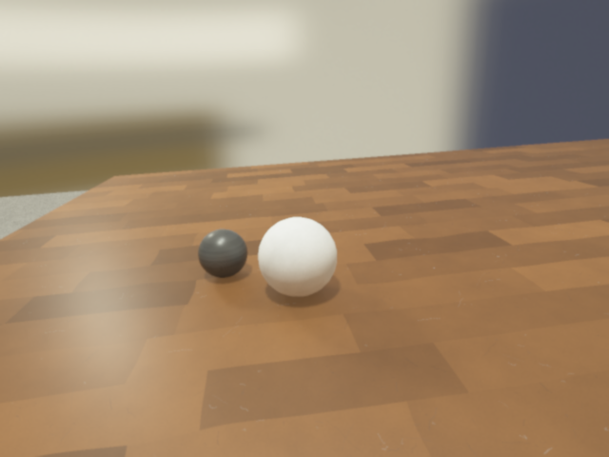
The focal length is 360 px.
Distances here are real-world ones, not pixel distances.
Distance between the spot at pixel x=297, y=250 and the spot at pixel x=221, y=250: 0.073 metres
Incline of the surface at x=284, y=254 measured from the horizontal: 63 degrees
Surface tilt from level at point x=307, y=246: 53 degrees
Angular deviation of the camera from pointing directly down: 70 degrees
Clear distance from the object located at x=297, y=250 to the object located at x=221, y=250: 0.022 metres
